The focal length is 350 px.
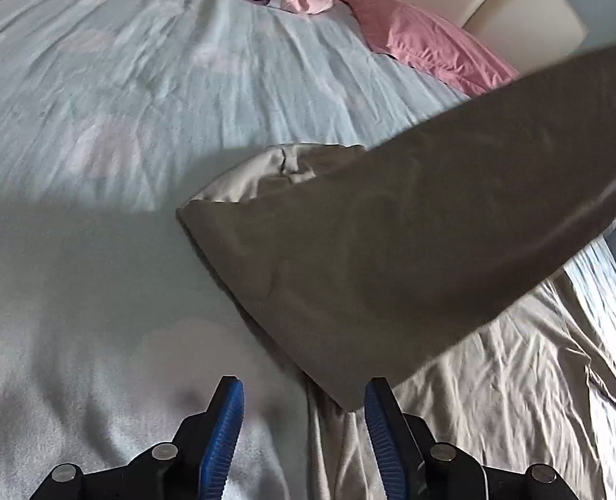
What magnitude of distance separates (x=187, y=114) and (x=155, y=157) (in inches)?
2.42

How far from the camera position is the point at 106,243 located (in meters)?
0.17

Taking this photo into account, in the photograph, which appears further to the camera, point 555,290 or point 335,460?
point 555,290

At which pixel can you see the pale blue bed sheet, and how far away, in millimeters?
(75,149), 196 millimeters

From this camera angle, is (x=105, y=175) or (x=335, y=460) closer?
(x=335, y=460)

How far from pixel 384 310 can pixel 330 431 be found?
69mm

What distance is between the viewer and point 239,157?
0.838 feet

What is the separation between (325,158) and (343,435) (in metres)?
0.21

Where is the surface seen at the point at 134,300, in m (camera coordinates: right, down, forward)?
(-0.088, 0.024, 0.160)

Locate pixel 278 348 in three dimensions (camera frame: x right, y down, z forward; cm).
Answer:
(-1.5, 5.2, 18.0)

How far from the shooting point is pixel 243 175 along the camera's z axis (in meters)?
0.23

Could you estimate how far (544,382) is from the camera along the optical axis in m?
0.27

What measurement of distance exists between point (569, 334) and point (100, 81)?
1.867ft

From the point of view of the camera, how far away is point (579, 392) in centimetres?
28.4

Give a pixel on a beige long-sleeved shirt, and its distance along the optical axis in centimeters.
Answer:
(502,410), 22.6 centimeters

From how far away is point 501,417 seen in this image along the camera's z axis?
0.22 m

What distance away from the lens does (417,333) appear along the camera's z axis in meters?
0.17

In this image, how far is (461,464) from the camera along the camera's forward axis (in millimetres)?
62

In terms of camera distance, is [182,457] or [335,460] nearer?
[182,457]
